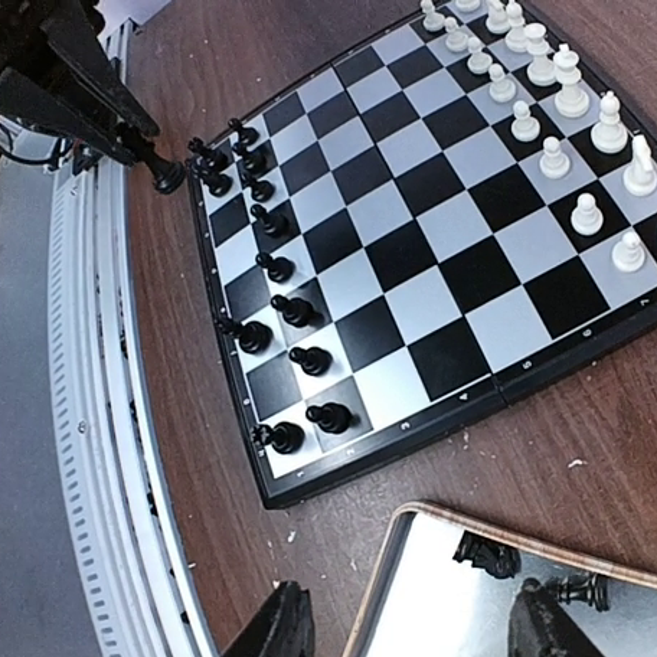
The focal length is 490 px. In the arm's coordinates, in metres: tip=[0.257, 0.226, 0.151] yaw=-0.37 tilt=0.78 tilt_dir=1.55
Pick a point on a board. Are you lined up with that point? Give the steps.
Board: pixel (448, 277)
Going straight down, the gripper lands at: (498, 541)
Gap right in the picture ≈ -0.018 m
Gap up in the picture ≈ 0.128 m
Picture right, in the arm's axes = (cos(yaw), sin(yaw)) = (cos(-0.37), sin(-0.37)) = (0.932, -0.362)
Picture up, in the arm's axes = (-sin(yaw), cos(yaw)) = (0.362, 0.932)
Move = gap right × picture right + gap up × picture up = -0.018 × (0.932, -0.362) + 0.128 × (0.362, 0.932) = (0.030, 0.126) m
Goal = tip + move = (0.257, 0.226) + (0.030, 0.126) = (0.287, 0.352) m
Length of the move = √(0.030² + 0.126²) = 0.130 m
Lined up (within 0.02 m)? 0.130 ≥ 0.02, so no
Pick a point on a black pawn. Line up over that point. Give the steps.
Black pawn: pixel (333, 418)
Going straight down, the gripper lands at: (498, 541)
Gap right in the picture ≈ -0.078 m
Gap up in the picture ≈ 0.060 m
Picture right, in the arm's axes = (cos(yaw), sin(yaw)) = (cos(-0.37), sin(-0.37)) = (0.932, -0.362)
Picture up, in the arm's axes = (-sin(yaw), cos(yaw)) = (0.362, 0.932)
Move = gap right × picture right + gap up × picture up = -0.078 × (0.932, -0.362) + 0.060 × (0.362, 0.932) = (-0.051, 0.084) m
Goal = tip + move = (0.257, 0.226) + (-0.051, 0.084) = (0.206, 0.310) m
Length of the move = √((-0.051)² + 0.084²) = 0.098 m
Lined up already (within 0.02 m)? 0.098 ≥ 0.02, so no
